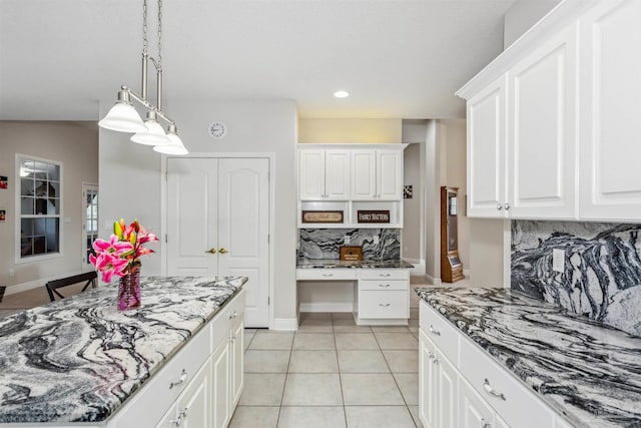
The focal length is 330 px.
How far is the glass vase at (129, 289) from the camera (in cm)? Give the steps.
Opposite edges: (129, 267), (129, 309)
Physical size ≈ 21.4 cm
Apparent size = 309 − 267 = 42 px
Distance from the camera = focal length × physical size ÷ apparent size = 330 × 21.4 ÷ 42 = 168.1 cm
